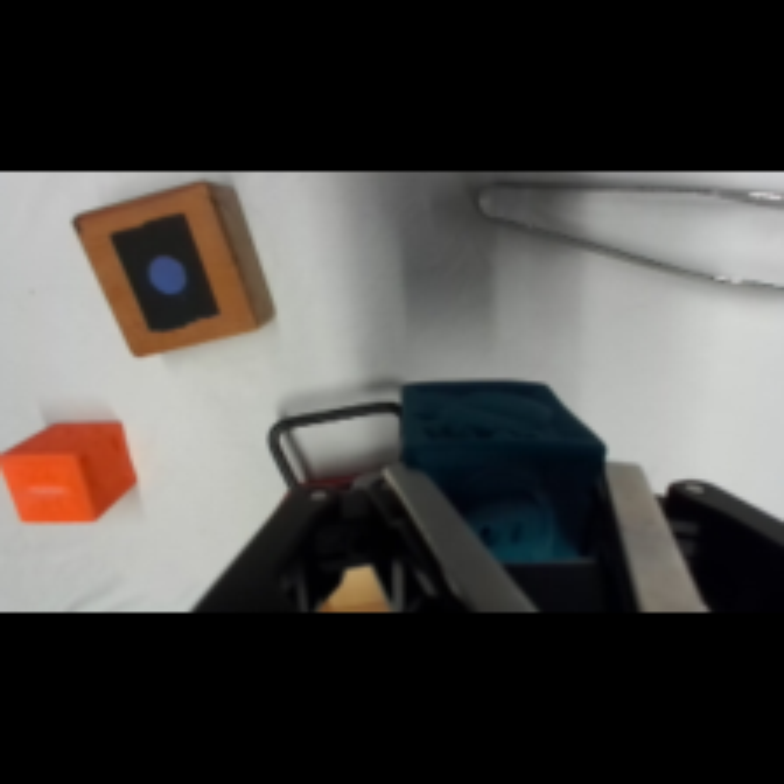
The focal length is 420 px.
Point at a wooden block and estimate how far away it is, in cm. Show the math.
Location: (211, 288)
Endpoints: (108, 289), (252, 248)
Apparent size = √((252 - 108)² + (289 - 248)²) = 150 px
Physical size ≈ 9.0 cm
Depth = focal length × physical size / apparent size = 420 × 9.0 / 150 = 25.2 cm
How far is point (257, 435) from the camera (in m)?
0.329
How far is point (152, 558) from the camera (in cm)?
37.2
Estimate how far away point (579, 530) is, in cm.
11.9
